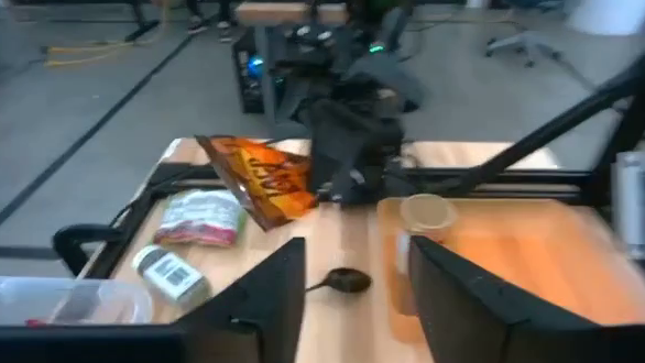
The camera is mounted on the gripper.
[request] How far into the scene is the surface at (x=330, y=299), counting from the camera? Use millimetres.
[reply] 451
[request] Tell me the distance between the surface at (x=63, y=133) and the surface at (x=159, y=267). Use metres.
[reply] 2.493
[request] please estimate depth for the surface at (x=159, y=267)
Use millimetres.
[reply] 445
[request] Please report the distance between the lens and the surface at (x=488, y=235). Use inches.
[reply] 20.5
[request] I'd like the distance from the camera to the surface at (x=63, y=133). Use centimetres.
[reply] 238.1
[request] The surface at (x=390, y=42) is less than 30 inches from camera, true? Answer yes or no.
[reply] Yes.
